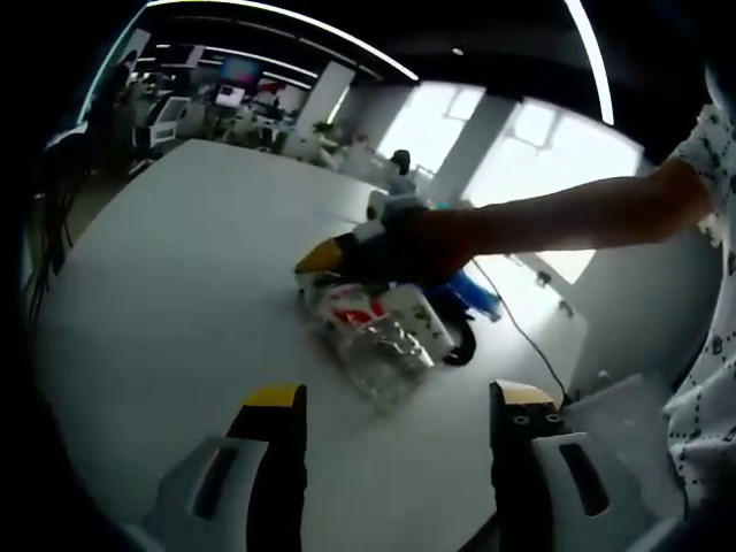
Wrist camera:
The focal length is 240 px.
The picture puts the spot at pixel (222,136) at a depth of 2.25 m.
The segment joining the spot at pixel (443,130) and the spot at pixel (222,136) has a length of 3.21 m.
From the viewpoint of this photo, the spot at pixel (243,358) is 0.17 m away.
The estimated depth of the spot at pixel (443,130) from the camera is 3.12 m.
Measured point to point, the spot at pixel (510,132) and the spot at pixel (554,106) are 0.77 m apart.
The range from the camera to the spot at pixel (510,132) is 2.39 m.
